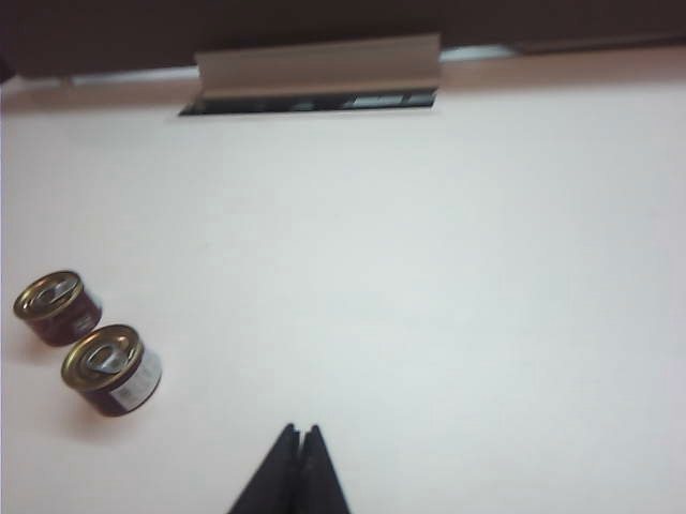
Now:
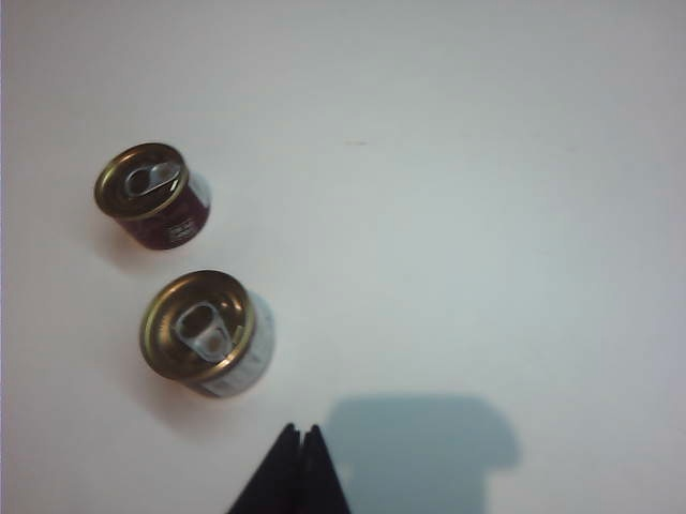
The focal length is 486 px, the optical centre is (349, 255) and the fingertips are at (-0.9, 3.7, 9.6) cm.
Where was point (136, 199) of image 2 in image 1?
[47, 306]
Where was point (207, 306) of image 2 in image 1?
[109, 345]
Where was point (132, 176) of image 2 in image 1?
[42, 294]
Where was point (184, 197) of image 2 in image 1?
[82, 298]
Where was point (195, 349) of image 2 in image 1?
[102, 370]
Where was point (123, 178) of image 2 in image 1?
[36, 296]
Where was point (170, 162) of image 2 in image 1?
[70, 279]
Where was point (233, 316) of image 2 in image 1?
[127, 347]
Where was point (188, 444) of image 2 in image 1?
[102, 450]
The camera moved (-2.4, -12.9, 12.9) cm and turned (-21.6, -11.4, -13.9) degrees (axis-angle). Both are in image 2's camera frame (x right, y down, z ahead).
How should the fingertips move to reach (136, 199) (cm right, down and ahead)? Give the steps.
Same point in image 1: (47, 306)
Lens distortion: small
With the camera's turn undone = (47, 306) rotated by (21.6, 11.4, 13.9) degrees = (174, 63)
Shift in y = 63 − 199 = -136 px
Pixels from centre = 63 − 255 = -192 px
Depth = (focal length × move down − pixels from centre × move ahead) / shift = (486 × (-12.9) − (-192) × 12.9) / (-136) = (-6269.4 − (-2476.8)) / (-136) = -3792.6 / (-136) = 27.9 cm
Right of the camera = (x − centre x) × depth / focal length = (136 − 349) × 27.9 / 486 = -12.2 cm
Down from the camera = (y − centre y) × depth / focal length = (199 − 255) × 27.9 / 486 = -3.2 cm
Offset = (right, down, depth) − fingertips = (-12.2, -3.2, 27.9) − (-0.9, 3.7, 9.6) = (-11.3, -6.9, 18.3) cm
If I closed now, would that point be between the fingertips? no
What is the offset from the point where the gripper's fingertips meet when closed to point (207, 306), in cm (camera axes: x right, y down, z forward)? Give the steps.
Same point in image 1: (109, 345)
Lens distortion: small
With the camera's turn undone = (109, 345) rotated by (21.6, 11.4, 13.9) degrees = (224, 115)
Shift in y = 115 − 306 = -191 px
Pixels from centre = 115 − 255 = -140 px
Depth = (focal length × move down − pixels from centre × move ahead) / shift = (486 × (-12.9) − (-140) × 12.9) / (-191) = (-6269.4 − (-1806)) / (-191) = -4463.4 / (-191) = 23.4 cm
Right of the camera = (x − centre x) × depth / focal length = (207 − 349) × 23.4 / 486 = -6.8 cm
Down from the camera = (y − centre y) × depth / focal length = (306 − 255) × 23.4 / 486 = 2.5 cm
Offset = (right, down, depth) − fingertips = (-6.8, 2.5, 23.4) − (-0.9, 3.7, 9.6) = (-5.9, -1.2, 13.8) cm
If I closed now, would that point be between the fingertips? no
